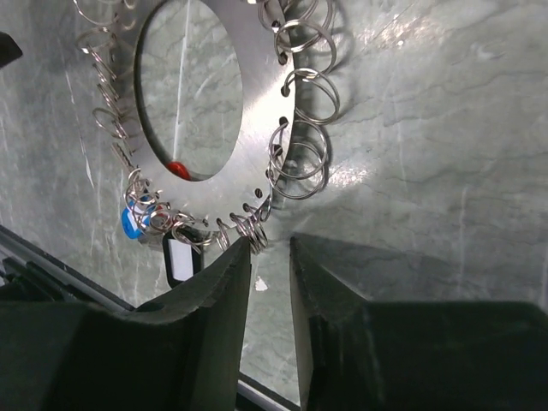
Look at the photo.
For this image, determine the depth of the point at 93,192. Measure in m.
Somewhere near 0.271 m.
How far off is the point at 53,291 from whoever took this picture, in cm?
Around 40.7 cm.
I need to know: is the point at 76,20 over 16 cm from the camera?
yes
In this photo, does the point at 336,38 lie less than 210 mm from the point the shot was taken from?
yes
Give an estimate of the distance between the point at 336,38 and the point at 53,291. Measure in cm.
44.7 cm
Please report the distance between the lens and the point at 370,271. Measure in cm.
The camera is 13.6 cm from the point at 370,271.
